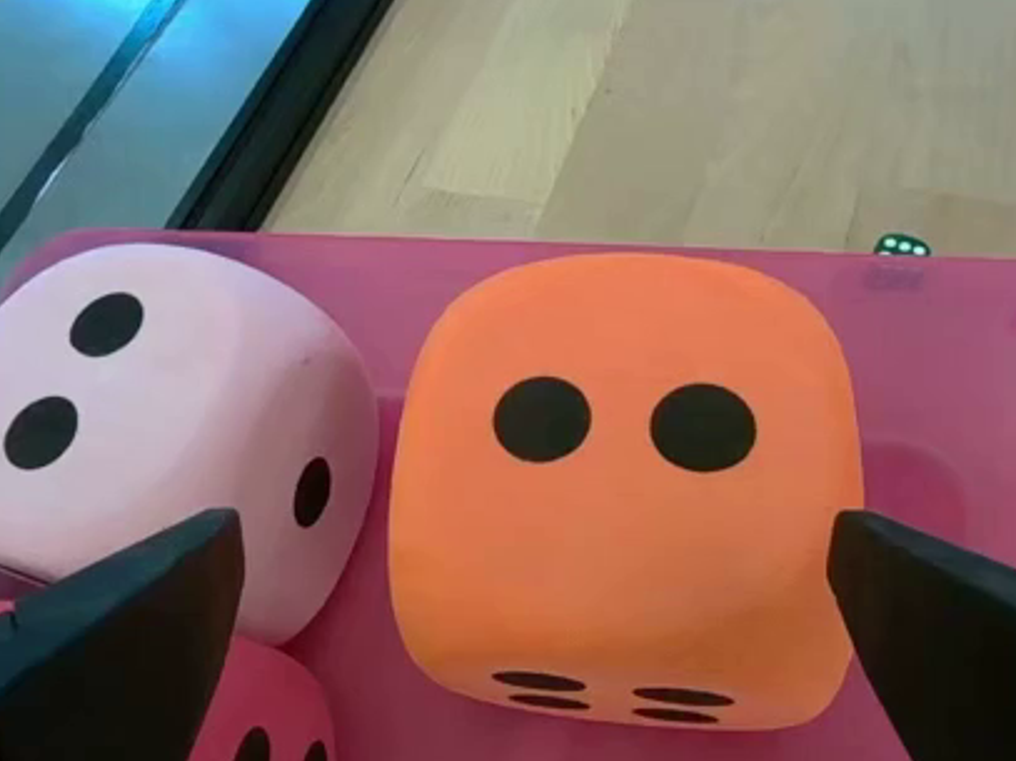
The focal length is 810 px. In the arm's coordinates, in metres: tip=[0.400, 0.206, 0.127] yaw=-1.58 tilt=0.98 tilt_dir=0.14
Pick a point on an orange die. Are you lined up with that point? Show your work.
Orange die: pixel (630, 450)
Spot straight below the gripper: (547, 608)
Gap right in the picture ≈ 0.016 m
Gap up in the picture ≈ 0.024 m
Picture right, in the arm's axes = (cos(yaw), sin(yaw)) = (cos(-1.58), sin(-1.58)) = (-0.009, -1.000)
Picture up, in the arm's axes = (-sin(yaw), cos(yaw)) = (1.000, -0.009)
Move = gap right · picture right + gap up · picture up = 0.016 · (-0.009, -1.000) + 0.024 · (1.000, -0.009) = (0.024, -0.016) m
Target = tip + move = (0.400, 0.206) + (0.024, -0.016) = (0.424, 0.190) m
Distance to move = √(0.024² + (-0.016)²) = 0.029 m
Lined up (within 0.02 m)? 0.029 ≥ 0.02, so no
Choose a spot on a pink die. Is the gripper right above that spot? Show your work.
Pink die: pixel (158, 392)
Spot straight below the gripper: (547, 608)
Gap right in the picture ≈ -0.076 m
Gap up in the picture ≈ 0.049 m
Picture right, in the arm's axes = (cos(yaw), sin(yaw)) = (cos(-1.58), sin(-1.58)) = (-0.009, -1.000)
Picture up, in the arm's axes = (-sin(yaw), cos(yaw)) = (1.000, -0.009)
Move = gap right · picture right + gap up · picture up = -0.076 · (-0.009, -1.000) + 0.049 · (1.000, -0.009) = (0.050, 0.076) m
Target = tip + move = (0.400, 0.206) + (0.050, 0.076) = (0.450, 0.282) m
Distance to move = √(0.050² + 0.076²) = 0.091 m
Lined up (within 0.02 m)? 0.091 ≥ 0.02, so no
